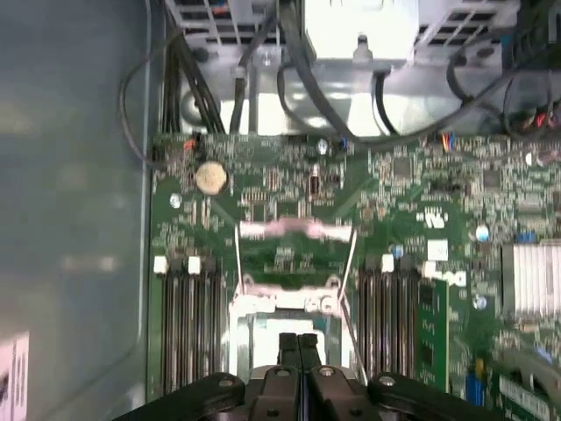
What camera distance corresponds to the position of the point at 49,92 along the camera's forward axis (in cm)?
12.5

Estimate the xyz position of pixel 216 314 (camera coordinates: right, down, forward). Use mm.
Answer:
(-39, 63, 220)

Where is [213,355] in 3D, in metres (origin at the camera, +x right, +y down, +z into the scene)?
(-0.041, 0.089, 0.218)

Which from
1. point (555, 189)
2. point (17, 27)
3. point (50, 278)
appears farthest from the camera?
point (555, 189)

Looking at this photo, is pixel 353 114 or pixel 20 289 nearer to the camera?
pixel 20 289

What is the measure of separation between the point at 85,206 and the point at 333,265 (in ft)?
0.470

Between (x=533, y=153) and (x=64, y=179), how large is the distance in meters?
0.266

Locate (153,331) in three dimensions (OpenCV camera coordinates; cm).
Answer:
(-7.9, 7.5, 22.0)

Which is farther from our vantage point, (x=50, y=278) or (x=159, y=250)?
(x=159, y=250)

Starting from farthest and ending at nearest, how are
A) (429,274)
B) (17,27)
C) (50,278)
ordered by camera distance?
(429,274)
(50,278)
(17,27)

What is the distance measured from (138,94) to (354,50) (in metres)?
0.134

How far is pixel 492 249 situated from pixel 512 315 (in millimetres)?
43

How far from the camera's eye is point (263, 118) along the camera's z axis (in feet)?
0.791

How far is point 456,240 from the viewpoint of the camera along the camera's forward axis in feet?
0.726

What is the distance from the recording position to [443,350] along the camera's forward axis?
0.187 meters

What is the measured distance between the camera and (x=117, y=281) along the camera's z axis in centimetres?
18.7

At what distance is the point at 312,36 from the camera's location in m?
0.145

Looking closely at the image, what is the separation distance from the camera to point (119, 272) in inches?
7.44

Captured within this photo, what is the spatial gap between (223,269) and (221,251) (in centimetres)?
1.2

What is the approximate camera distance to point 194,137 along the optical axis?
20.9cm

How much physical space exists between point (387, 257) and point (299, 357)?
0.096 meters

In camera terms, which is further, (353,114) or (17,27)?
(353,114)

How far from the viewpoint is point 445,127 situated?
234 millimetres
